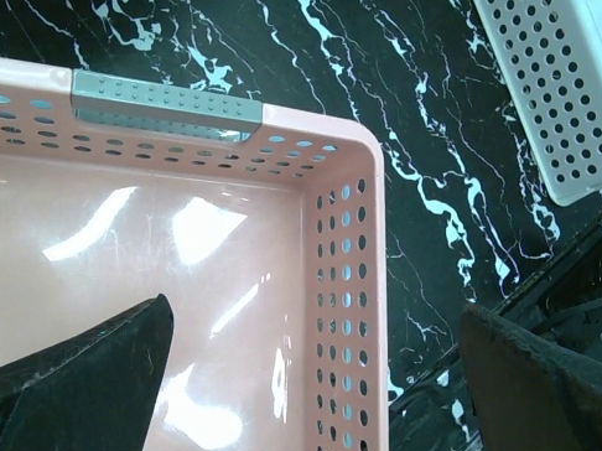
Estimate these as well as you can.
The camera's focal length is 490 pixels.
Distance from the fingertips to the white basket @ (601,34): 388mm.
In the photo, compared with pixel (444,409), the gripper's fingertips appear higher.
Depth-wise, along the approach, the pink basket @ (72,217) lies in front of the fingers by 101mm.
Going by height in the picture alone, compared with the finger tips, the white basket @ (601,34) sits higher.
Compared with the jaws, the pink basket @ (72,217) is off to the left.
